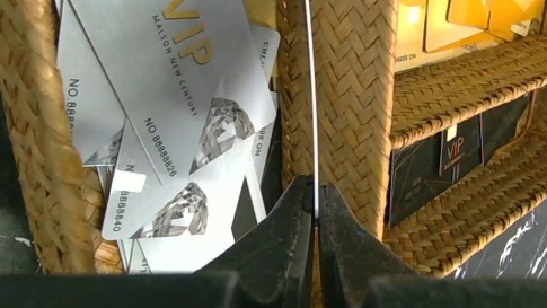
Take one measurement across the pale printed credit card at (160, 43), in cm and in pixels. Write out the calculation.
Actual size ≈ 5.3 cm
Edge pixels: (106, 70), (242, 4)
Apparent size = √((242 - 106)² + (70 - 4)²) = 151 px
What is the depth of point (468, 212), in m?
0.287
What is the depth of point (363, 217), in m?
0.184
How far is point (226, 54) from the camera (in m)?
0.178
